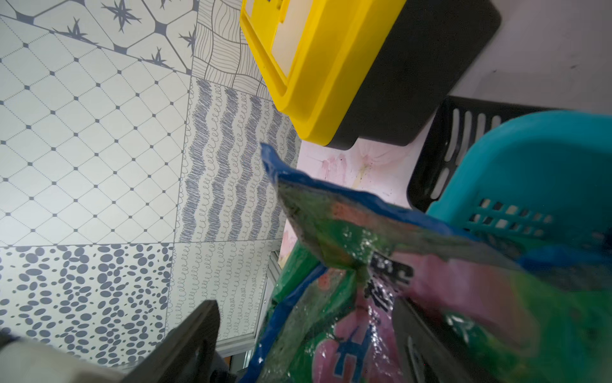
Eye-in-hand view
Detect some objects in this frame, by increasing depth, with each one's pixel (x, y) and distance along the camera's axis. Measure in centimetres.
- yellow and black toolbox: [342, 71], 16.9 cm
- black plastic basket: [458, 123], 22.8 cm

